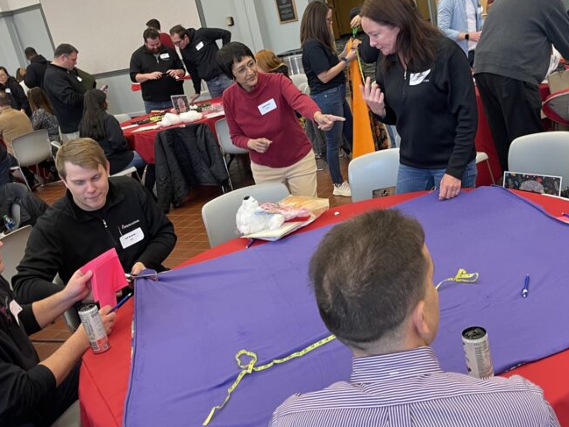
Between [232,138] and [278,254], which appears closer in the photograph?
[278,254]

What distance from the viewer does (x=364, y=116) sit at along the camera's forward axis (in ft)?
17.6

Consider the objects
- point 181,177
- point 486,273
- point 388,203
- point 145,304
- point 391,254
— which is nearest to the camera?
point 391,254

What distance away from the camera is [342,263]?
1121 millimetres

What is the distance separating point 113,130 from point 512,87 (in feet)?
11.3

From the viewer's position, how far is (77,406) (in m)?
2.18

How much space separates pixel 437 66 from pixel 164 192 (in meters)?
3.80

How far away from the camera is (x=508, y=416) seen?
97 centimetres

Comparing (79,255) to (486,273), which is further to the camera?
(79,255)

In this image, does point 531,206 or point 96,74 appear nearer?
point 531,206

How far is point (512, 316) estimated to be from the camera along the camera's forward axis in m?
1.60

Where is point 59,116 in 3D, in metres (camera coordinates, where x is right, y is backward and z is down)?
(-2.64, -7.47, -1.15)

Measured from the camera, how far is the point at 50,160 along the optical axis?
8.05 metres

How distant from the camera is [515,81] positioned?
360 centimetres

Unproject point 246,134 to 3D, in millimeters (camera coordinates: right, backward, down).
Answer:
(-230, -3846, -493)

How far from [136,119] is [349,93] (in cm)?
245

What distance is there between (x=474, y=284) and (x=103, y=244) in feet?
5.28

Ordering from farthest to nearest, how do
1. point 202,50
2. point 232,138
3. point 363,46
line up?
1. point 202,50
2. point 363,46
3. point 232,138

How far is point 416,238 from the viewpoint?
116cm

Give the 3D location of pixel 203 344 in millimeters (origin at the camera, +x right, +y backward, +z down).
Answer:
(-238, -1865, 390)

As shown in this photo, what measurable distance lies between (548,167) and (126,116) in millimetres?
8178

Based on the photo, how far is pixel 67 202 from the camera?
2656mm

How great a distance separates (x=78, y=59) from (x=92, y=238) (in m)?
8.71
